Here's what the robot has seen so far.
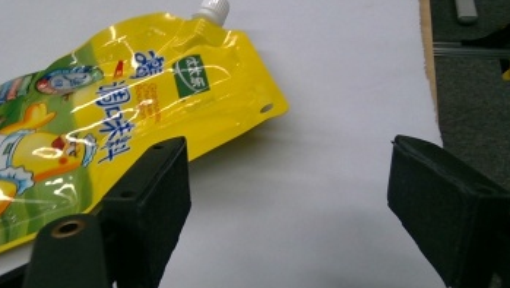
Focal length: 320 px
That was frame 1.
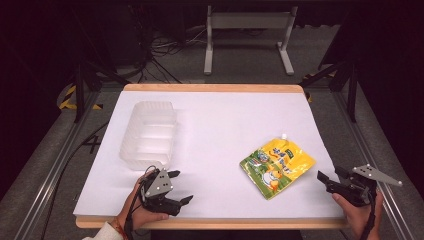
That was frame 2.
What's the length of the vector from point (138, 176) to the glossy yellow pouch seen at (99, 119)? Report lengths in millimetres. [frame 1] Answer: 152 mm.
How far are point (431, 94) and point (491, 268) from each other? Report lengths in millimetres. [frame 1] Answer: 152 mm.
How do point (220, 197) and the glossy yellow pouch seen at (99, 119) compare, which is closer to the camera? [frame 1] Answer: Point (220, 197).
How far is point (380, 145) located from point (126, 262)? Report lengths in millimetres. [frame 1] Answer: 146 mm.
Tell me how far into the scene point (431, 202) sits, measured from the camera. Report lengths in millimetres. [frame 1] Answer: 77 mm.
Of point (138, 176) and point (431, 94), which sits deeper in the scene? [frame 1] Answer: Point (431, 94).
